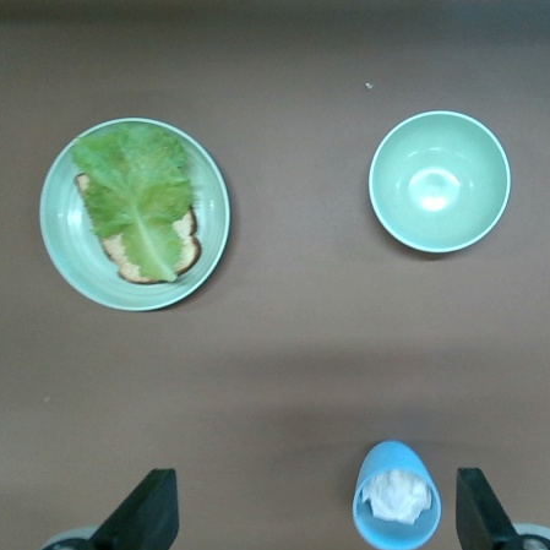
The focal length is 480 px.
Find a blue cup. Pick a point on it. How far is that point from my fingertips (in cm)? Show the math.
Where the fingertips would meet: pixel (318, 478), depth ≈ 16.4 cm
Blue cup: pixel (388, 535), depth ≈ 44.1 cm
Ahead = object depth - fingertip depth = 44.1 - 16.4 = 27.7 cm
Right of the fingertips ≈ 4.9 cm
Down from the fingertips ≈ 15.9 cm
Distance = sqrt(ahead^2 + right^2 + down^2) = sqrt(27.7^2 + 4.9^2 + 15.9^2) = 32.3 cm
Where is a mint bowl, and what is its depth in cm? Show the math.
Pixel: (440, 168)
Opposite edges: (439, 110), (439, 252)
Apparent span = 252 - 110 = 142 px
Real span ≈ 13.7 cm
Distance from the camera = focal length * real span / apparent span = 480 * 13.7 / 142 = 46.3 cm
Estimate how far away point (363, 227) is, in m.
0.510
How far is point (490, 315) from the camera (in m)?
0.512
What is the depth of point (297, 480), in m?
0.528
